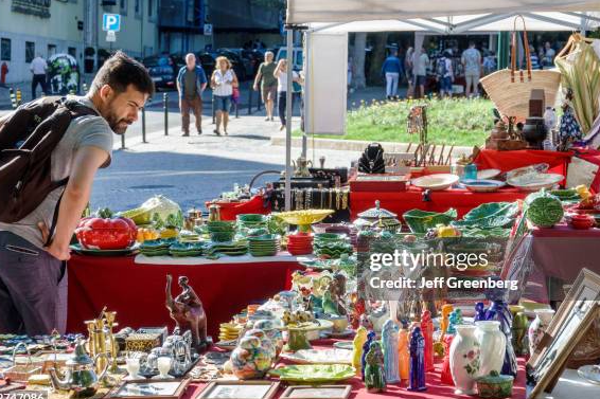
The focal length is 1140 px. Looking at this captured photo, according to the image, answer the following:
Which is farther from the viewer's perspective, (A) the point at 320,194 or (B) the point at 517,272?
(A) the point at 320,194

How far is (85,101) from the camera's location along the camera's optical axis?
4584mm

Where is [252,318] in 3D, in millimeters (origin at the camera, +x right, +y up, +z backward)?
(-183, -460, -4403)

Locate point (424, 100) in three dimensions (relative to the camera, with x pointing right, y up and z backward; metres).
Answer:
(2.68, 2.15, -24.50)

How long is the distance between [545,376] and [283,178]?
6038 mm

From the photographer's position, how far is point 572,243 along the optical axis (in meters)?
6.61

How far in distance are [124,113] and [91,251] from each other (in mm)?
1758

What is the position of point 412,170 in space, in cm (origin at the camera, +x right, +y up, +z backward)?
(98, 25, -984)

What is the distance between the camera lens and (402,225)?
25.7ft

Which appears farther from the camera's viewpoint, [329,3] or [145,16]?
[145,16]

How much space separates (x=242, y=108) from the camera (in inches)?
1246

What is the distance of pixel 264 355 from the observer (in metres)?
3.89

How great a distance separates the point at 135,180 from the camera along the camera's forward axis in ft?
52.4

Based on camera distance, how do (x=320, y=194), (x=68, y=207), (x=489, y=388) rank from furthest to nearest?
1. (x=320, y=194)
2. (x=68, y=207)
3. (x=489, y=388)

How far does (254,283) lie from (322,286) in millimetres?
1167

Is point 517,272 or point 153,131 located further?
point 153,131

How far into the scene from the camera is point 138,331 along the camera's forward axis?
14.9 feet

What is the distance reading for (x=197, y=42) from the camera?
63318 millimetres

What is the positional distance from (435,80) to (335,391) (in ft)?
105

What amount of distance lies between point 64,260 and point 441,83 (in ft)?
99.4

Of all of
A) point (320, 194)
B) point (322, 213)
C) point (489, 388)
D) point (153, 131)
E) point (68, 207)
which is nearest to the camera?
point (489, 388)

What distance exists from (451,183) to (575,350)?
4744 mm

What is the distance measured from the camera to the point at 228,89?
22.3 metres
